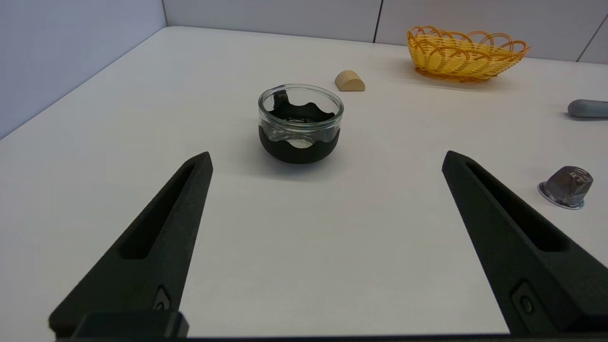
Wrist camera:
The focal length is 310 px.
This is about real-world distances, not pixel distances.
est. distance point (190, 55) to point (109, 115): 19 centimeters.
sensor-to-point (55, 170) distance: 26 centimeters.
nearer of point (501, 233) and point (109, 115): Point (501, 233).
measured depth of point (148, 118): 33 centimeters.
range point (148, 118) to point (7, 192): 13 centimeters.
lens-to-point (7, 192) distance: 23 centimeters.
point (55, 170) to point (501, 233) straight line: 32 centimeters.
camera range to point (251, 113): 35 centimeters.
